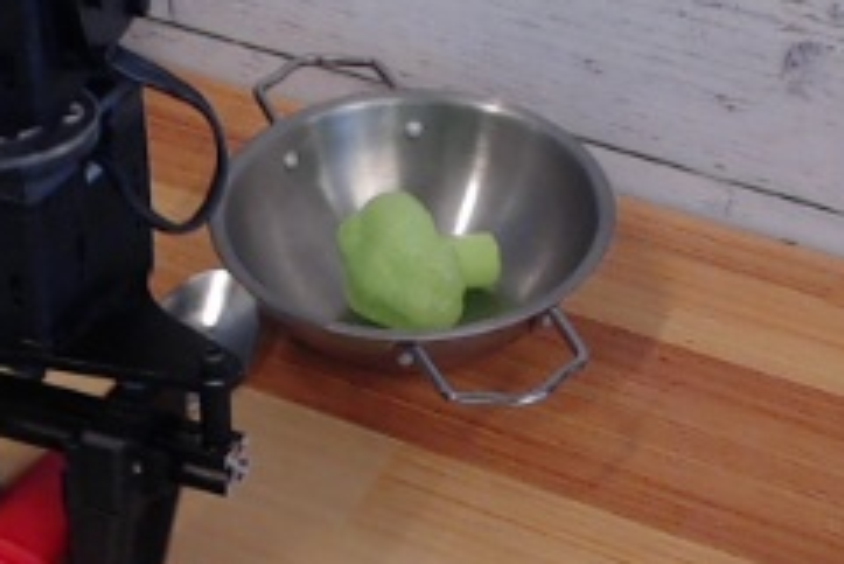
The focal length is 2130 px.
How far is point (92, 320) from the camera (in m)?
0.44
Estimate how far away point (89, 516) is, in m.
0.44
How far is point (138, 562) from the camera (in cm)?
46.7
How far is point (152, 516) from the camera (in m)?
0.47
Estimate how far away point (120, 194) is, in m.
0.44
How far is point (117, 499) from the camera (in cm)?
43.6
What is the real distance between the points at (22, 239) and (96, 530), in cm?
6.5
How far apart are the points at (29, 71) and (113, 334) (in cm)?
6.0
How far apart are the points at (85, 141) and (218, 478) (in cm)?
7.2
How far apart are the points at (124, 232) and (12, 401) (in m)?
0.04
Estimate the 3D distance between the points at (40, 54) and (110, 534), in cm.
10.1
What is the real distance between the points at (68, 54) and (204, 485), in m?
0.09
